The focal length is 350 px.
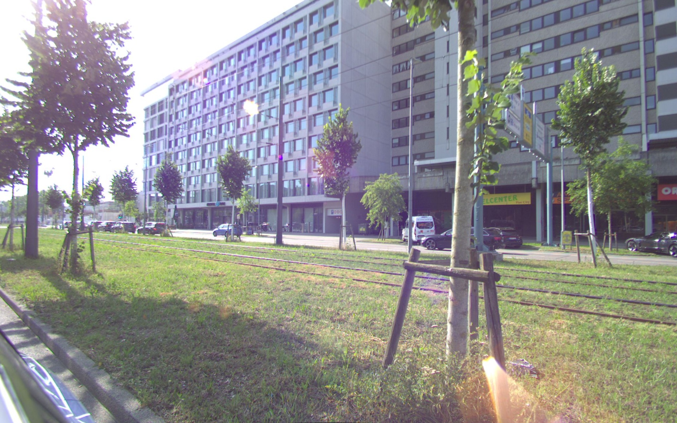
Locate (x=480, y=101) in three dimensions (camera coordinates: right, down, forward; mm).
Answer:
(1004, -720, 2393)

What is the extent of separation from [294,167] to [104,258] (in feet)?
125

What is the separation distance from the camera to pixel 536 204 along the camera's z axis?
35334mm

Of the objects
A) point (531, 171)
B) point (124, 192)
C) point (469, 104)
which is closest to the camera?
point (469, 104)

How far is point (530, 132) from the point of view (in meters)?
17.8

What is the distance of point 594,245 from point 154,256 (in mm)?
15572

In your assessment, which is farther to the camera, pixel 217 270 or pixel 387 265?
pixel 387 265

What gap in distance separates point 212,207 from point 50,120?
58.1 meters

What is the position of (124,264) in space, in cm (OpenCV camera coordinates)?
(-664, 169, 1122)

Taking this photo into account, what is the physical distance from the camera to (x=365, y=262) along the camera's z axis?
40.1ft

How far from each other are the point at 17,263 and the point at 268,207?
4615 cm

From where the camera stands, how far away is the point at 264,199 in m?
54.8

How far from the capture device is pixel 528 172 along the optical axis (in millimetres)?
29486

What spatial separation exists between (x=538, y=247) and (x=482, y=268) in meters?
17.8

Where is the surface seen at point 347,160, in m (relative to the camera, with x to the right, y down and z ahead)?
(0.72, -2.39, 17.46)

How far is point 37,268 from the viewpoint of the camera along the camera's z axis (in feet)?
32.9

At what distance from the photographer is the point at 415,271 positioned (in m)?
9.82

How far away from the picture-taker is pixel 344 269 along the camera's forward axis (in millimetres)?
10176

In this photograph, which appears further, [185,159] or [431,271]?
[185,159]

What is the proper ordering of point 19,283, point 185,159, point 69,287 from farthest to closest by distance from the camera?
point 185,159 → point 19,283 → point 69,287

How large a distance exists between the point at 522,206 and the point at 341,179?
26.9m

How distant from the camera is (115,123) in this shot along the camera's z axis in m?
9.35
